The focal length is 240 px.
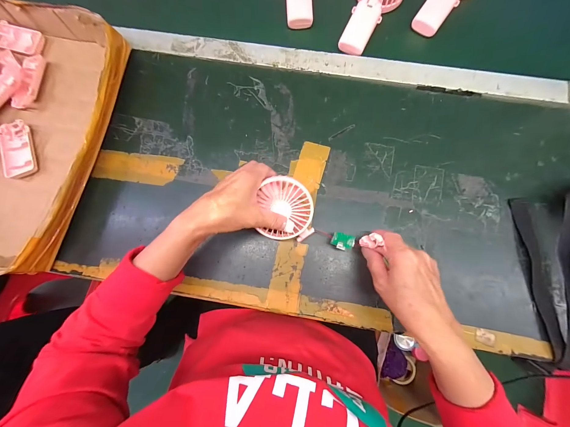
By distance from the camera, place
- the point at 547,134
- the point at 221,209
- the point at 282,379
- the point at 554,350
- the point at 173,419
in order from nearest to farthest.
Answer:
the point at 173,419, the point at 282,379, the point at 221,209, the point at 554,350, the point at 547,134

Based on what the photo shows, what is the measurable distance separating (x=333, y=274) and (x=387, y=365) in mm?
626

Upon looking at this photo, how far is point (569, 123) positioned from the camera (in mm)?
391

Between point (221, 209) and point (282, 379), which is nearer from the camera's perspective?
point (282, 379)

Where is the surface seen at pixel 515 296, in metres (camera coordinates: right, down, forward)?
(0.334, 0.120, 0.352)

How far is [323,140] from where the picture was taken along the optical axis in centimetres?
40.0

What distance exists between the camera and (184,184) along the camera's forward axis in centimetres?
39.0

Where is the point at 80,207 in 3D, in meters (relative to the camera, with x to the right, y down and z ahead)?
(-0.318, -0.010, 0.377)

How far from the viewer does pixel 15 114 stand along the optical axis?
39.7 cm

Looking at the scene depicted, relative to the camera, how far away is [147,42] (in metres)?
0.431

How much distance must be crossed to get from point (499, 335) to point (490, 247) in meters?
0.122

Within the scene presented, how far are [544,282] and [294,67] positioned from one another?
514 mm

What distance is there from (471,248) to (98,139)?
59.3cm

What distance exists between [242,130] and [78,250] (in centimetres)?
31.4

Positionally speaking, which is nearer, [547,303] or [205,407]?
[205,407]

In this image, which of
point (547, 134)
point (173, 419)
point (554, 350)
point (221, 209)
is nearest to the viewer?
point (173, 419)

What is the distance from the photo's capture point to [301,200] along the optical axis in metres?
0.324

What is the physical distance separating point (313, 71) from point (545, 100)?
378 millimetres

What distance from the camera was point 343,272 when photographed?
364 millimetres

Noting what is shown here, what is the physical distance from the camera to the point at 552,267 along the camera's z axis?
357mm

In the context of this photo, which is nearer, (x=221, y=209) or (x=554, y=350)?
(x=221, y=209)

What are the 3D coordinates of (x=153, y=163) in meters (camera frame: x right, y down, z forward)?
(-0.213, -0.082, 0.394)

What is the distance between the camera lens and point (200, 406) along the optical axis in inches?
8.05
